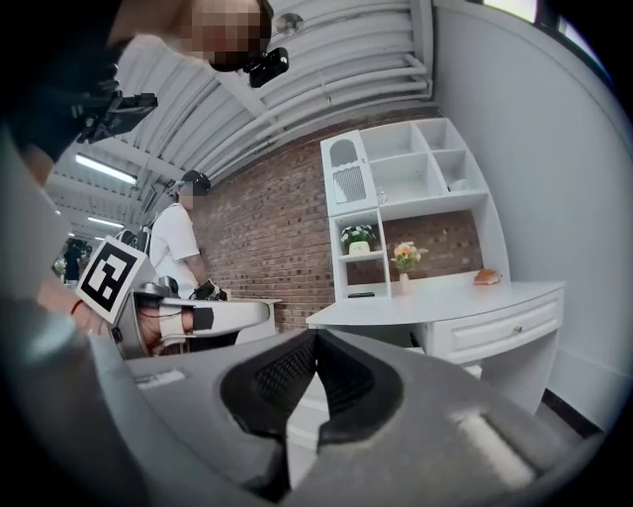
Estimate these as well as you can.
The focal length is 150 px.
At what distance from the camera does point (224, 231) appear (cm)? 174.4cm
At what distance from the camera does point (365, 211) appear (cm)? 80.4cm
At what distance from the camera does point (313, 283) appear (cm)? 119.8cm
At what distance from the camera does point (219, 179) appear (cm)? 199.9cm
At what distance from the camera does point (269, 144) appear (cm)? 150.5cm
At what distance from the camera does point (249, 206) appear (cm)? 161.3cm
